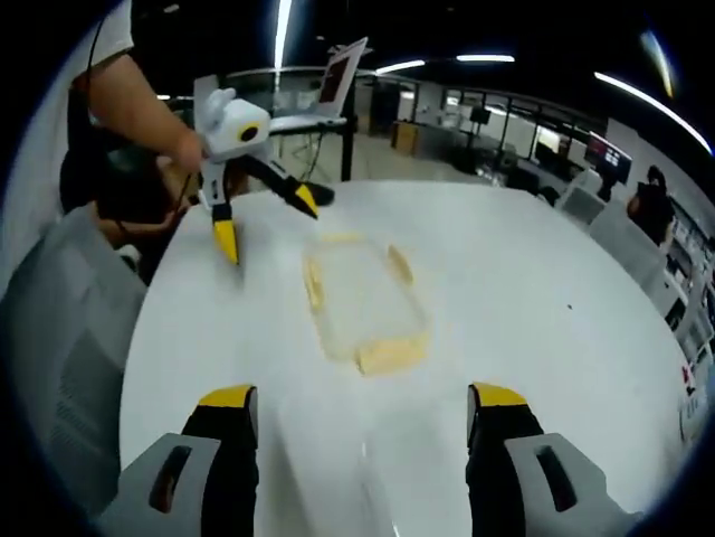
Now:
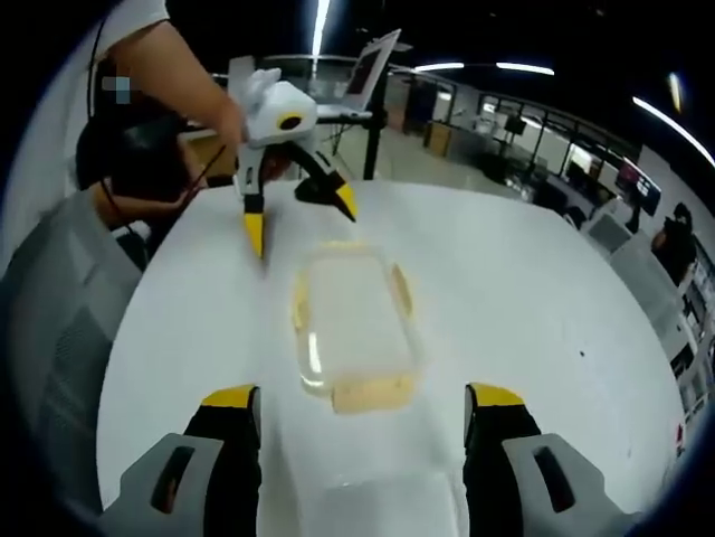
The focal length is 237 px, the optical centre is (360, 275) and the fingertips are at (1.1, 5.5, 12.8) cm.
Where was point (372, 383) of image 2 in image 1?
[390, 343]
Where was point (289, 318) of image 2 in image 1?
[303, 298]
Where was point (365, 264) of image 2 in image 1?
[362, 251]
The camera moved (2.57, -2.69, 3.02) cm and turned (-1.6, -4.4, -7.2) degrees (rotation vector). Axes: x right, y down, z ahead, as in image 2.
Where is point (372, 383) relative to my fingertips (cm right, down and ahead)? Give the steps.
Same point in image 1: (390, 343)
Lens distortion: too large to triangulate
Depth by eye: about 17.6 cm
Right of the camera: about 0.9 cm
Down from the camera: about 8.7 cm
From the fingertips = (right, down, depth) - fingertips = (0.9, 8.7, 17.6) - (1.1, 5.5, 12.8) = (-0.2, 3.2, 4.8) cm
Would closing now pinch that exact spot? no
